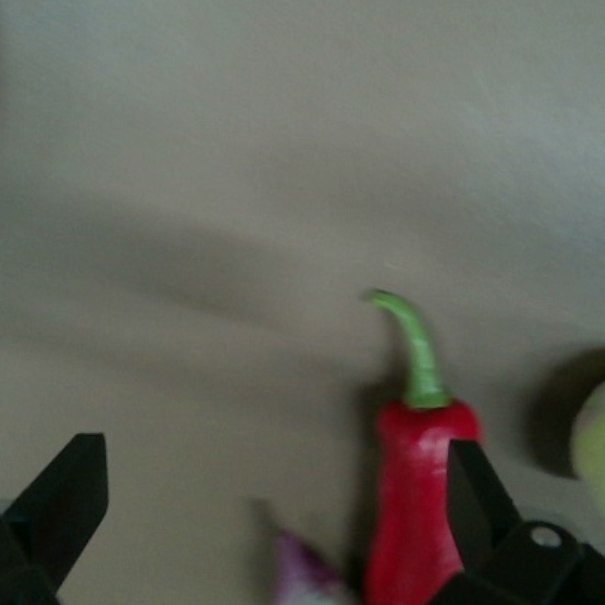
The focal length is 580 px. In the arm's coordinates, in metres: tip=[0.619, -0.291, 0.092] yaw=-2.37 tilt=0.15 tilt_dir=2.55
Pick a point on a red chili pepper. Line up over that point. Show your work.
Red chili pepper: pixel (414, 559)
Spot straight below the gripper: (283, 348)
Offset right in the image ≈ 0.052 m
Offset up in the image ≈ -0.080 m
Image right, in the arm's axes = (cos(yaw), sin(yaw)) = (cos(-2.37), sin(-2.37)) = (-0.717, -0.697)
Image up, in the arm's axes = (-sin(yaw), cos(yaw)) = (0.697, -0.717)
Move = offset right × image right + offset up × image up = 0.052 × (-0.717, -0.697) + (-0.080) × (0.697, -0.717) = (-0.093, 0.021) m
New position = tip + move = (0.619, -0.291) + (-0.093, 0.021) = (0.526, -0.270) m
Distance to move = √((-0.093)² + 0.021²) = 0.095 m
Lined up already (within 0.02 m)? 0.095 ≥ 0.02, so no
